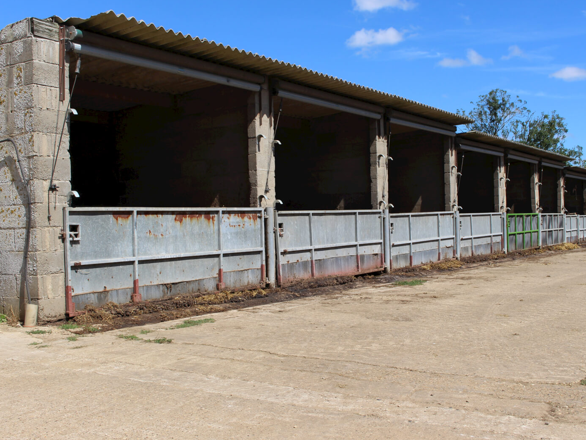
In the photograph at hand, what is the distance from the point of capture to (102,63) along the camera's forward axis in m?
11.1

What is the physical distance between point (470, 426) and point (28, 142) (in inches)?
287

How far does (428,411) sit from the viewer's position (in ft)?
13.7

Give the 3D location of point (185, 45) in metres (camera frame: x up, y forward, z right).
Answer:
(3.27, 10.27, -2.02)

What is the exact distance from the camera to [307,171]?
59.4ft

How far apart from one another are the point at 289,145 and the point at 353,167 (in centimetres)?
295

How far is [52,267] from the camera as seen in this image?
26.5 ft

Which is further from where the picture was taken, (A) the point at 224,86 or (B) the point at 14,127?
(A) the point at 224,86

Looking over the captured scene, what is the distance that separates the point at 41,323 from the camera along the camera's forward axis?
7.95 metres

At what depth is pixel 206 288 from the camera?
10.4m

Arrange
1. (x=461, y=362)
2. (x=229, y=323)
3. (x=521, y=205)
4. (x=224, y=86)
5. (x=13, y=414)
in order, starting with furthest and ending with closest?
(x=521, y=205), (x=224, y=86), (x=229, y=323), (x=461, y=362), (x=13, y=414)

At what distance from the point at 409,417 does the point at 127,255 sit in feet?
20.6

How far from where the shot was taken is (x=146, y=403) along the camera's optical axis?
4.47 meters

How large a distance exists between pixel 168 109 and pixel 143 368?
377 inches

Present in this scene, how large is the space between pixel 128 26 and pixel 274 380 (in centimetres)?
664

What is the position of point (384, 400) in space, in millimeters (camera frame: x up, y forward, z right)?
(-1499, 4465, 760)

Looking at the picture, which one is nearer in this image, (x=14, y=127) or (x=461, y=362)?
(x=461, y=362)

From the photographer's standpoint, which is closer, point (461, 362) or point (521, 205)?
point (461, 362)

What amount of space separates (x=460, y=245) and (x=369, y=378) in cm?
1503

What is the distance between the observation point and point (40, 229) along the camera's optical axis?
26.4 ft

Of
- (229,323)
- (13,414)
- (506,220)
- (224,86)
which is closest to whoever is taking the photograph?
(13,414)

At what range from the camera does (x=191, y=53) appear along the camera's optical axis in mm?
10724

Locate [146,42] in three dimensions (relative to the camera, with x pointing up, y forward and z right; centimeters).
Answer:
(322, 994, -265)
